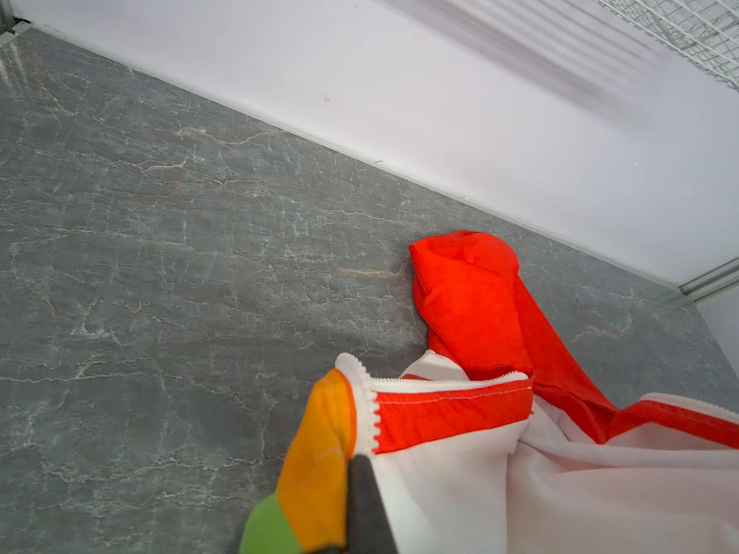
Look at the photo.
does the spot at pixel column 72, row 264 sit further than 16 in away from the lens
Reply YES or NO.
NO
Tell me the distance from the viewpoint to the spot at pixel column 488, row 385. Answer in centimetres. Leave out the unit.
30.4
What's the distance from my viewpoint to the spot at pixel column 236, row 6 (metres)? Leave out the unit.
0.390
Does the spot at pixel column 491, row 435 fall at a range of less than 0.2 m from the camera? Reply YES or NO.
NO
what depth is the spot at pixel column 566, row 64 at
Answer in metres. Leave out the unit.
0.451
